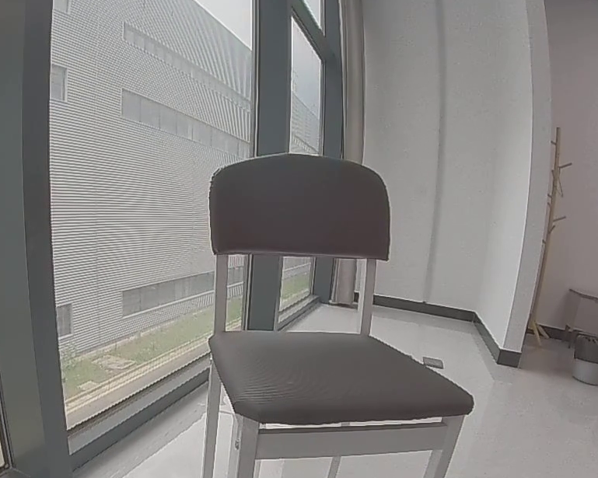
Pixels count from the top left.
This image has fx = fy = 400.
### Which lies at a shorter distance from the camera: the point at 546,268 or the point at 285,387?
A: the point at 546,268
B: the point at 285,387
B

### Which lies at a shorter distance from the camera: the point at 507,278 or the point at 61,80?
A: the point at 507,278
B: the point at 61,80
B

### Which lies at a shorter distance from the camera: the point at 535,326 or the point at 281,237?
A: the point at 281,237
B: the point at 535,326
A

